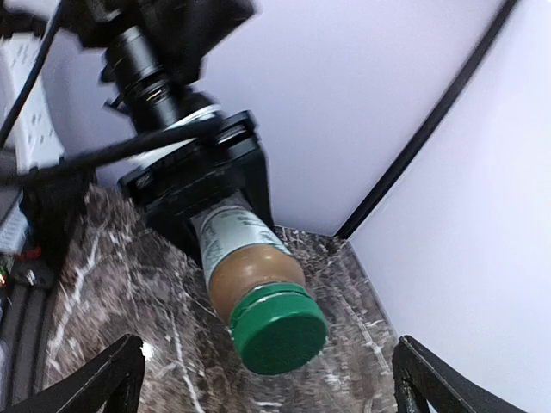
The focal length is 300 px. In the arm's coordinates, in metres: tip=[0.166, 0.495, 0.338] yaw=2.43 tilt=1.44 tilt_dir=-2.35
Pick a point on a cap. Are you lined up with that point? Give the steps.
Cap: at (277, 329)
Going straight down, the gripper lands: below the image
Error right in the image ~ 0.005 m
Error up in the image ~ 0.015 m
Image right, in the arm's axes = (cos(yaw), sin(yaw)) = (cos(2.43), sin(2.43)) = (-0.757, 0.653)
Image up, in the arm's axes = (-sin(yaw), cos(yaw)) = (-0.653, -0.757)
Move = error right * image right + error up * image up = 0.005 * (-0.757, 0.653) + 0.015 * (-0.653, -0.757) = (-0.014, -0.008) m
New position = tip + move = (0.166, 0.495) + (-0.014, -0.008) = (0.152, 0.487) m
Distance to move = sqrt((-0.014)**2 + (-0.008)**2) = 0.016 m
Lined up (within 0.02 m)? 0.016 < 0.02, so yes
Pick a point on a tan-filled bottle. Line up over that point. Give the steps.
Tan-filled bottle: at (245, 258)
Going straight down, the gripper lands: below the image
Error right in the image ~ -0.010 m
Error up in the image ~ 0.051 m
Image right, in the arm's axes = (cos(yaw), sin(yaw)) = (cos(2.43), sin(2.43)) = (-0.757, 0.653)
Image up, in the arm's axes = (-sin(yaw), cos(yaw)) = (-0.653, -0.757)
Move = error right * image right + error up * image up = -0.010 * (-0.757, 0.653) + 0.051 * (-0.653, -0.757) = (-0.026, -0.045) m
New position = tip + move = (0.166, 0.495) + (-0.026, -0.045) = (0.140, 0.450) m
Distance to move = sqrt((-0.026)**2 + (-0.045)**2) = 0.052 m
Lined up before the move (within 0.02 m)? 0.052 >= 0.02, so no
